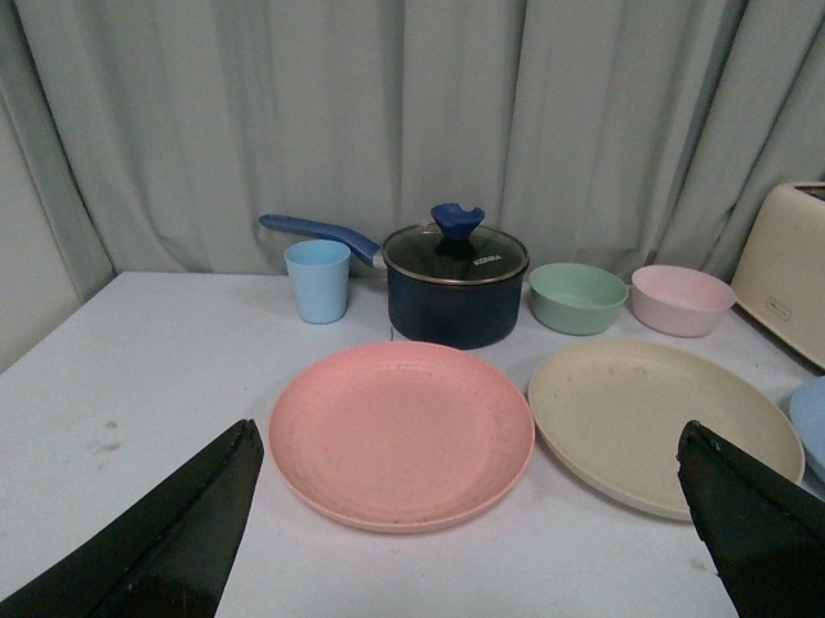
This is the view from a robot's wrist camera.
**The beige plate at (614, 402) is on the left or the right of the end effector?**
Should be right.

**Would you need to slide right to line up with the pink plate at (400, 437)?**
No

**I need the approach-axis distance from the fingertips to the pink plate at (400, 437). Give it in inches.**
Still 10.6 in.

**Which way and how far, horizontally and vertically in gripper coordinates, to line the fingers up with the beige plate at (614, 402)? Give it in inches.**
Move 7.5 in right and 10.0 in down.

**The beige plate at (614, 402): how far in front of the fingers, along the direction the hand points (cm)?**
31.5 cm forward.

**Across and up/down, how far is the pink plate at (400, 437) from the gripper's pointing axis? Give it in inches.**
You'd move 0.8 in left and 10.1 in down.

